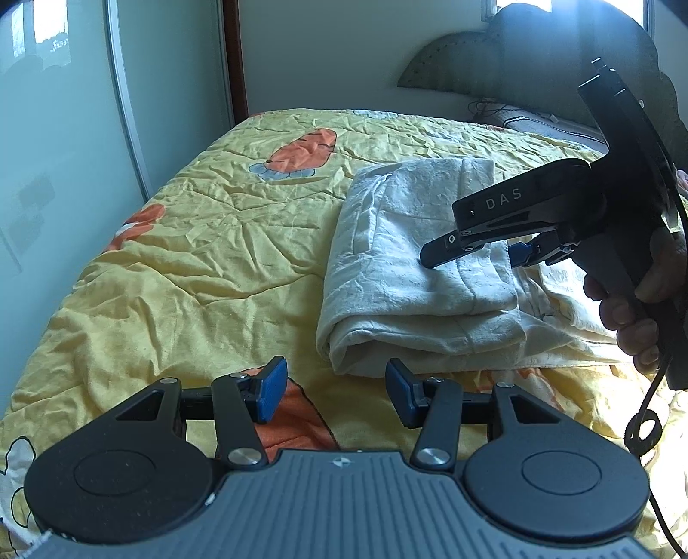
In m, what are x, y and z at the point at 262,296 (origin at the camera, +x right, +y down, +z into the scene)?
(-0.059, 0.005, 0.244)

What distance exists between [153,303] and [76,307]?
0.305 ft

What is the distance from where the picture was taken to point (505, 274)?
0.198 m

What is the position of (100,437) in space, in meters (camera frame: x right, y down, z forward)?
(-0.057, 0.036, 0.055)

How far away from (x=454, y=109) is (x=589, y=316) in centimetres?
139.1

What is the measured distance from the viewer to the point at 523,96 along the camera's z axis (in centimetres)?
112.2

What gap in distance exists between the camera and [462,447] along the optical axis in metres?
0.157

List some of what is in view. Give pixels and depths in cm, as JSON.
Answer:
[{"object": "yellow quilt", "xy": [172, 267], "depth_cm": 26.3}, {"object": "dark headboard", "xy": [538, 56], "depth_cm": 96.7}, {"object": "cream pants", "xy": [413, 275], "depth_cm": 19.7}]

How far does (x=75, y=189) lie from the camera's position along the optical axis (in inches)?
19.66

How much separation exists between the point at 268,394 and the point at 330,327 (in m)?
0.080

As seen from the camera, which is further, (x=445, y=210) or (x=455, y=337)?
(x=445, y=210)

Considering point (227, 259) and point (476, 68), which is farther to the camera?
point (476, 68)

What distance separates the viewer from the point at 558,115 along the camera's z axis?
113.5 cm

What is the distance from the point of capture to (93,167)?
542 millimetres

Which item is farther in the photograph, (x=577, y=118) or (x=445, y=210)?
(x=577, y=118)

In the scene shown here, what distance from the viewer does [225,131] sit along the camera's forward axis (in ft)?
4.262

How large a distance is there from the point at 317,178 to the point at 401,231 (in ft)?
0.635

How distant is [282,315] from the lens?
22.8 centimetres
